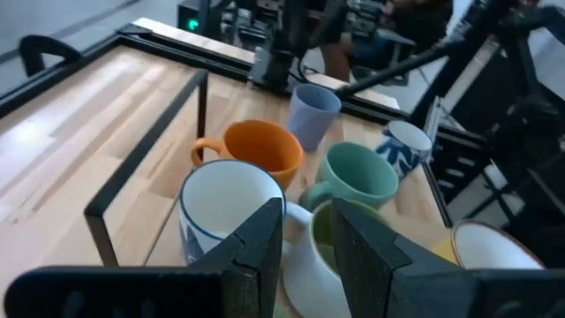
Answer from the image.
For the blue-grey mug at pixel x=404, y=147 and the handle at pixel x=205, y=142 to be equally far from the camera by moving only the blue-grey mug, should the blue-grey mug go away from the camera or toward the camera?
Answer: toward the camera
Would sliding the blue-grey mug a little rightward in the image bring it nearer to the handle?
Answer: no
Say someone nudges the blue-grey mug straight toward the middle of the picture. Would it slide right or left?
Answer: left
Suppose a depth-based mist overlay is applied to the picture. Which of the blue-grey mug or the handle would be hidden less by the mist?
Answer: the handle
